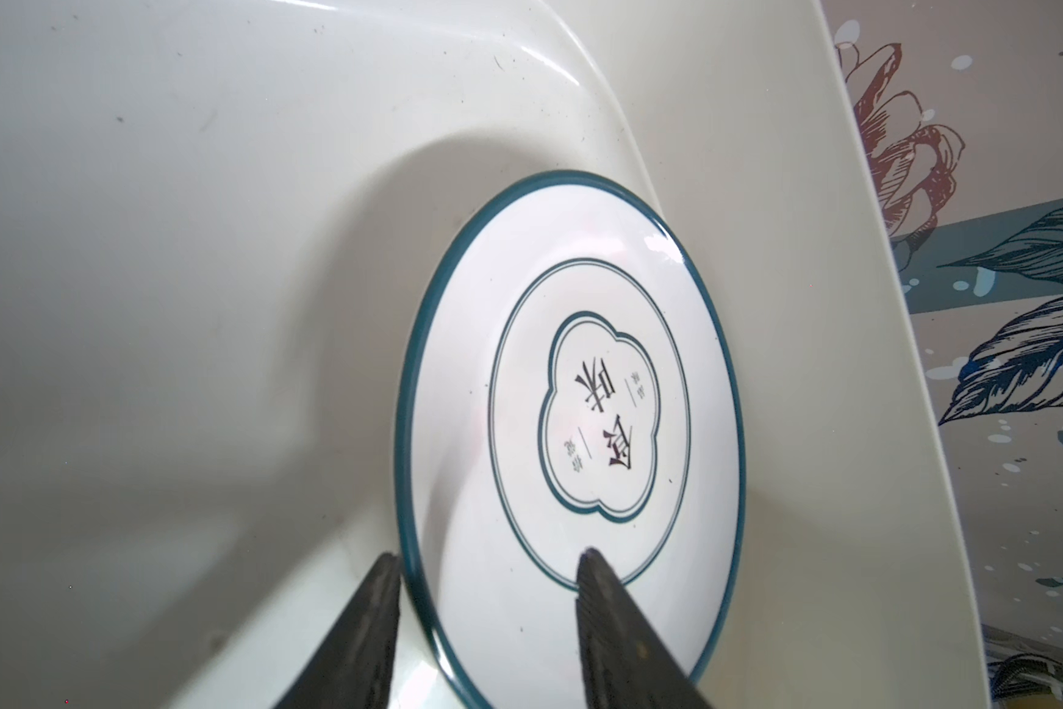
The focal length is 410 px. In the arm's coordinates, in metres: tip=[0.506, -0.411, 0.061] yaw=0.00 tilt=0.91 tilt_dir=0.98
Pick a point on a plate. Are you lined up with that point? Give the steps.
Plate: pixel (569, 430)
Going straight down, the gripper lands at: (439, 554)
Offset right in the image ≈ 0.054 m
Offset up in the image ≈ 0.031 m
Image right, in the arm's axes = (cos(yaw), sin(yaw)) = (cos(0.00), sin(0.00)) = (1.000, 0.000)
Image up, in the arm's axes = (-sin(yaw), cos(yaw)) = (0.000, 1.000)
Move = offset right × image right + offset up × image up = 0.054 × (1.000, 0.000) + 0.031 × (0.000, 1.000) = (0.054, 0.031) m
Goal = tip + move = (0.506, -0.411) + (0.054, 0.031) = (0.560, -0.380) m
Length of the move = √(0.054² + 0.031²) = 0.062 m
Lined up (within 0.02 m)? 0.062 ≥ 0.02, so no
